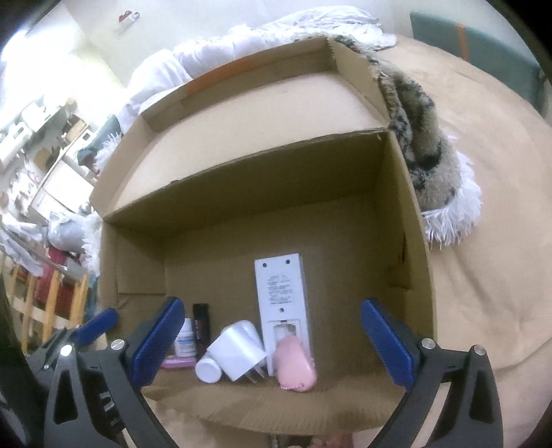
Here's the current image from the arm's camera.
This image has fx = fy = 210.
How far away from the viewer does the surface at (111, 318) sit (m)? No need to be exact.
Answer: 0.15 m
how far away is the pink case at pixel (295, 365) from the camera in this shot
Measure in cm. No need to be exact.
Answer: 15 cm
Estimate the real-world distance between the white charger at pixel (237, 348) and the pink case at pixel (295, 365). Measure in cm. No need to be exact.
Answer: 5 cm
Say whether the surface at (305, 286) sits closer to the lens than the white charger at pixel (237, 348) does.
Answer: Nope
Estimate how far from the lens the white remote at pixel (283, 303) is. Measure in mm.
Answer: 187 mm
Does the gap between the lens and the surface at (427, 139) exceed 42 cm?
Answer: Nope
